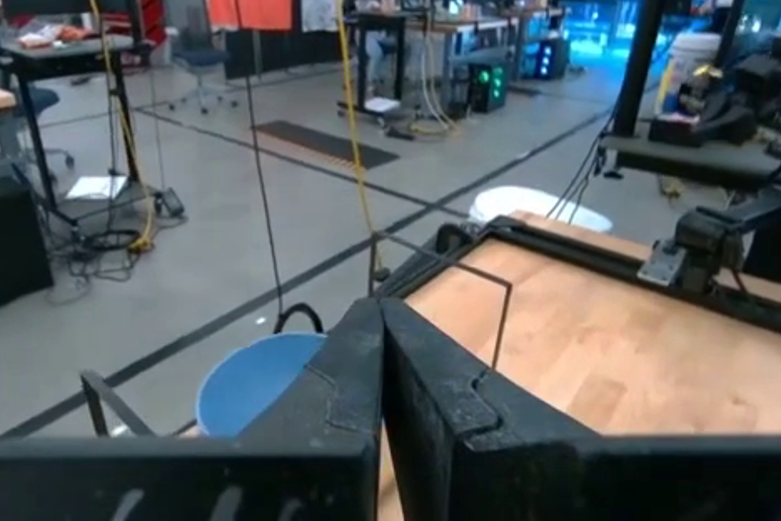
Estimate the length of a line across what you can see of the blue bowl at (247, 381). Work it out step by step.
Physical size ≈ 13.3 cm
Opposite edges: (198, 425), (302, 332)
Size in the image = √((302 - 198)² + (425 - 332)²) = 140 px
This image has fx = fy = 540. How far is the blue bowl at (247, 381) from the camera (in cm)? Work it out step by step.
Depth = focal length · physical size / size in the image = 540 · 13.3 / 140 = 51.3 cm
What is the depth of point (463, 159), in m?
3.891
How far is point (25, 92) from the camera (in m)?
2.703
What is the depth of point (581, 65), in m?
5.663
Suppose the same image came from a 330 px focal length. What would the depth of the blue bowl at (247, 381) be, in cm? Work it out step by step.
Depth = focal length · physical size / size in the image = 330 · 13.3 / 140 = 31.4 cm
